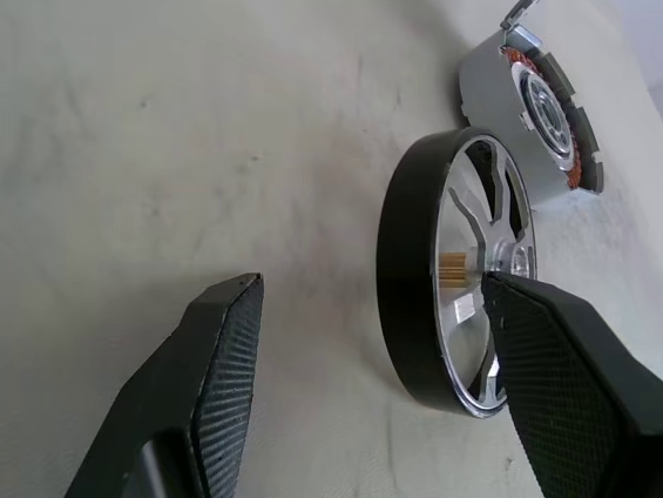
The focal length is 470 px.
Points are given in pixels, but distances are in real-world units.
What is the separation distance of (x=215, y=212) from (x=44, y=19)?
0.181ft

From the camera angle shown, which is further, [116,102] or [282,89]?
[282,89]

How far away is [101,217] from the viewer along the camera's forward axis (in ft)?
0.308

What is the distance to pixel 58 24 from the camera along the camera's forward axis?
0.099 m

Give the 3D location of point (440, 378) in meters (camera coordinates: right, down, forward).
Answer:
(0.025, 0.030, 0.108)

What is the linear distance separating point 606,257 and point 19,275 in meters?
0.313

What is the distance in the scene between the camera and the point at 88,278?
8.8 cm

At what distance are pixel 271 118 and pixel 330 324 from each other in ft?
0.201

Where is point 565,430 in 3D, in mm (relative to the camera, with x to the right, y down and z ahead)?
(35, 27, 70)

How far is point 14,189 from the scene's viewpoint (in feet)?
0.279

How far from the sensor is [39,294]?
0.269 feet

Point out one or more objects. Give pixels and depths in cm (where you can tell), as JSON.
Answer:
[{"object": "housing", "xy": [533, 114], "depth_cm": 20.1}, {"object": "rotor", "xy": [445, 305]}]

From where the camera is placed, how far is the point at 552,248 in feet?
0.800

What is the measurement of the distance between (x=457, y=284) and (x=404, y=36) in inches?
4.78

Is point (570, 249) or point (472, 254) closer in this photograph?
point (472, 254)

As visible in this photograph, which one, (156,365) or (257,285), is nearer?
(156,365)

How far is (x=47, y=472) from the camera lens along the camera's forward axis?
0.075 meters

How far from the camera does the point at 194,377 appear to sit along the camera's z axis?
0.217 feet
